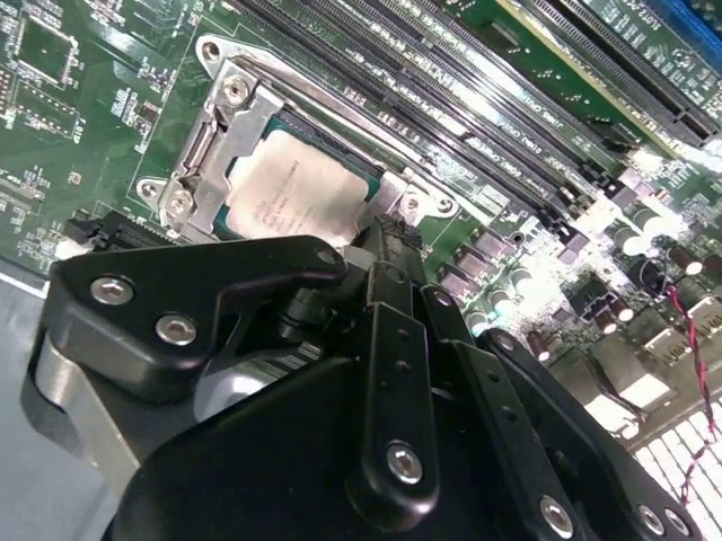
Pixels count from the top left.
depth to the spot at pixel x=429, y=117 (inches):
5.8
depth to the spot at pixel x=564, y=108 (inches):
5.6
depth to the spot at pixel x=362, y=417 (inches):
2.7
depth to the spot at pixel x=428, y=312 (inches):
4.6
